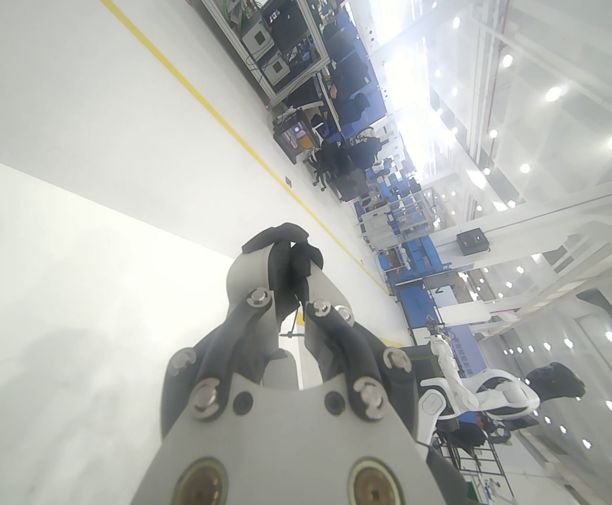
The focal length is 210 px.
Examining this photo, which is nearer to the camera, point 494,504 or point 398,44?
point 494,504

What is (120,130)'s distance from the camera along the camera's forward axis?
3.403ft

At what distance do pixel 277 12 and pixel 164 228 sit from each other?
120.16 inches

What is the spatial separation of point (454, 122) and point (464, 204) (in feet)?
9.631

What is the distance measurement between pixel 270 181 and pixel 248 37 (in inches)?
59.15

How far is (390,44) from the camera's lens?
7.265m

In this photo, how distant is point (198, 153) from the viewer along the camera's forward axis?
1450 millimetres

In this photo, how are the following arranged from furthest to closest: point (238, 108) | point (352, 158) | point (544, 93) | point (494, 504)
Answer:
point (544, 93) > point (494, 504) > point (352, 158) > point (238, 108)

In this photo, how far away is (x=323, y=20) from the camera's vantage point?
95.72 inches

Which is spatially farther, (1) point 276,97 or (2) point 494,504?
(2) point 494,504

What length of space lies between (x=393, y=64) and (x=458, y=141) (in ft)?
11.628

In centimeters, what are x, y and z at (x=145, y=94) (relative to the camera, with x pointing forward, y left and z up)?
(123.5, 86.1, 90.2)

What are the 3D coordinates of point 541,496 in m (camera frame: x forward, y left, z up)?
(4.649, -5.401, -5.355)

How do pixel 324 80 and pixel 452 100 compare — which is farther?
pixel 452 100

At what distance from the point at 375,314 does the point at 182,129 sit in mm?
4194

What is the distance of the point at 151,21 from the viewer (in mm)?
1477

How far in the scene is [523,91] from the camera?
562.3cm

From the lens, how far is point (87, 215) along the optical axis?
252 millimetres

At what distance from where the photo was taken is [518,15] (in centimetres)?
497.4

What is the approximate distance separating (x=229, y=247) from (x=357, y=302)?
263.6 centimetres

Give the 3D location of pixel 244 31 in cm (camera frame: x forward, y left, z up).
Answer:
(220.2, 51.9, 226.1)

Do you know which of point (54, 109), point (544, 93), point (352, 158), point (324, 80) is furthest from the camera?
point (544, 93)

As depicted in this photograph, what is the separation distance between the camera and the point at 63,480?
7.01 inches
